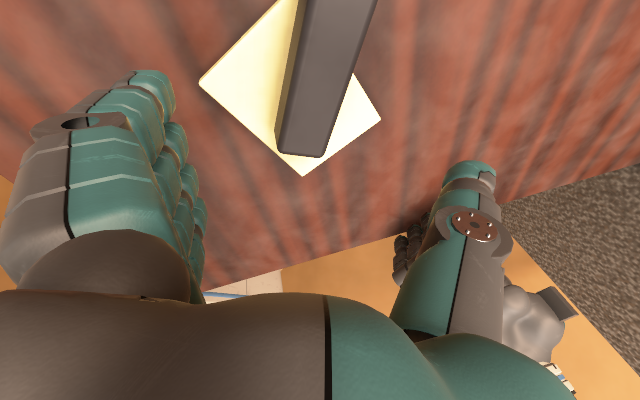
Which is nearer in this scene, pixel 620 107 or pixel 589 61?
pixel 589 61

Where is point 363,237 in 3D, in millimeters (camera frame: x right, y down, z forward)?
(67, 58, 409)

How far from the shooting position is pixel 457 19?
0.22 m

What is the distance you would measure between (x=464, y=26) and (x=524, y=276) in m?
1.17

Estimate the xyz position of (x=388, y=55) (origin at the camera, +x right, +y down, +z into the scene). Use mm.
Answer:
(58, -123, 226)

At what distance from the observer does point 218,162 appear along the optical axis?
26.4cm

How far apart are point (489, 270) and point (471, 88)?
23.7cm

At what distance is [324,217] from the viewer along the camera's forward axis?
1.168 feet

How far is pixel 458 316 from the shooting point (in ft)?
0.26

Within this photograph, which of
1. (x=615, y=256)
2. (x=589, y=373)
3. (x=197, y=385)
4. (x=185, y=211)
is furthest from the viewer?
(x=589, y=373)

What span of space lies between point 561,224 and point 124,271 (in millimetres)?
818

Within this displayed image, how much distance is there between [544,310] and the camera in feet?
0.89

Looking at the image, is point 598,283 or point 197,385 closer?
point 197,385

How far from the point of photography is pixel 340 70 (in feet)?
0.59

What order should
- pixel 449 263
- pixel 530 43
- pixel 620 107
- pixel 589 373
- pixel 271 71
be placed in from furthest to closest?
pixel 589 373
pixel 620 107
pixel 530 43
pixel 271 71
pixel 449 263

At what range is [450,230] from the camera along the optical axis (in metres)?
0.11

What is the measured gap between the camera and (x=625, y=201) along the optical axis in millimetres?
471

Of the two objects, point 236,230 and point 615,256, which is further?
point 615,256

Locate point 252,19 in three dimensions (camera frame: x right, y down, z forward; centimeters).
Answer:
(-4.8, -12.9, 18.9)

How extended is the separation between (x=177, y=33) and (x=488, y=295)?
236 mm

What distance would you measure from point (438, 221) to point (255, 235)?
276mm

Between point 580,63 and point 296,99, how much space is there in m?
0.30

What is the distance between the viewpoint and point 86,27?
0.17 metres
